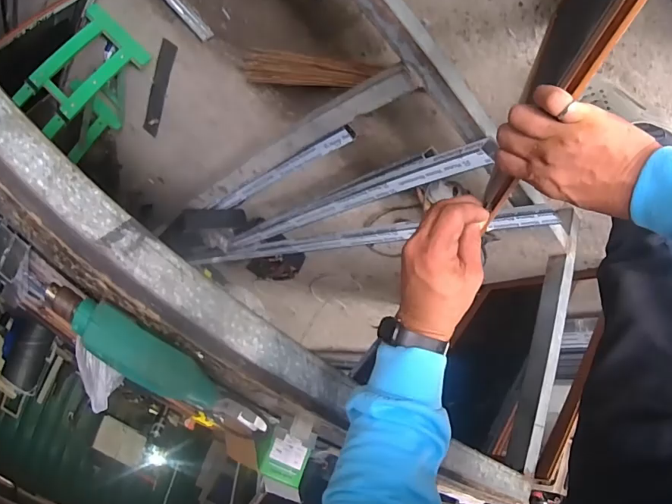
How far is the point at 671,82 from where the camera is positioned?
690mm

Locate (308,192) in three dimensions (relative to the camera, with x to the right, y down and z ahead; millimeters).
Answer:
(-97, -202, 1597)

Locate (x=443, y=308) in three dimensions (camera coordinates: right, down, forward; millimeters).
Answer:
(100, 53, 429)

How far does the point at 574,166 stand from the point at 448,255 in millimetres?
141

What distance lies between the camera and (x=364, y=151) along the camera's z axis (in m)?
1.336

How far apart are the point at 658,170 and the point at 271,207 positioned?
5.063 ft

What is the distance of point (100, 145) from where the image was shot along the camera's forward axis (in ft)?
5.530

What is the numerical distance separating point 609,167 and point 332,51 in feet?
2.892

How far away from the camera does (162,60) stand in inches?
51.57

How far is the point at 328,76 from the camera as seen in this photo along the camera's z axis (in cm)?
109.9

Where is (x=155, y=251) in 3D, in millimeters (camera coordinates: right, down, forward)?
(-183, -1, 444)

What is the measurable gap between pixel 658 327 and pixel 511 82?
0.622 metres

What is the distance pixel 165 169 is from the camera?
74.53 inches

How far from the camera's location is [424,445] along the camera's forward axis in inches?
16.23

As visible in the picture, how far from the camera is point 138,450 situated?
6694 mm

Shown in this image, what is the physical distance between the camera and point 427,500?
1.300 feet
